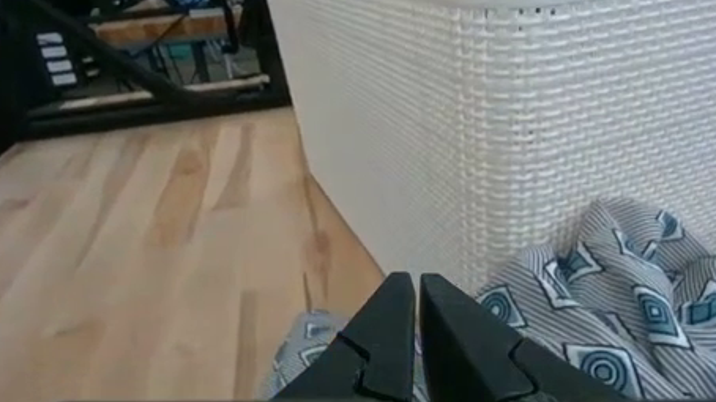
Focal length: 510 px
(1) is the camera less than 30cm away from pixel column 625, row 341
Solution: Yes
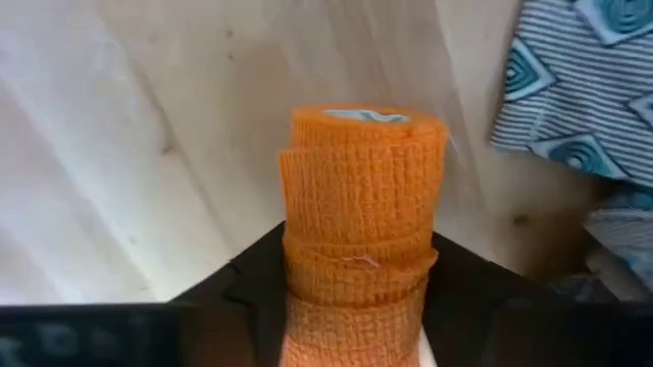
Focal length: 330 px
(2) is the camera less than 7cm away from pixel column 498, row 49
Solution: No
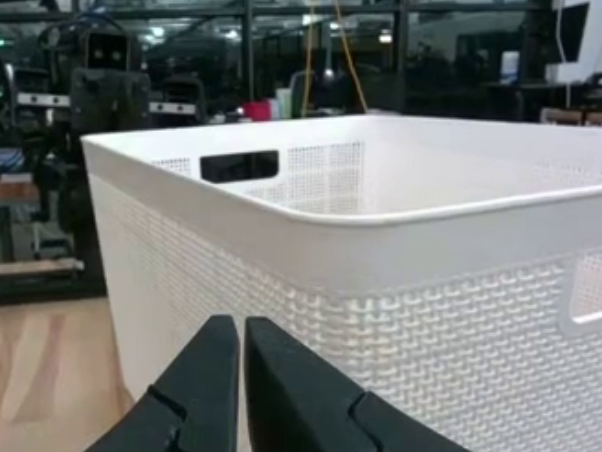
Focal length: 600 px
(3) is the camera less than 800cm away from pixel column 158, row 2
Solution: Yes
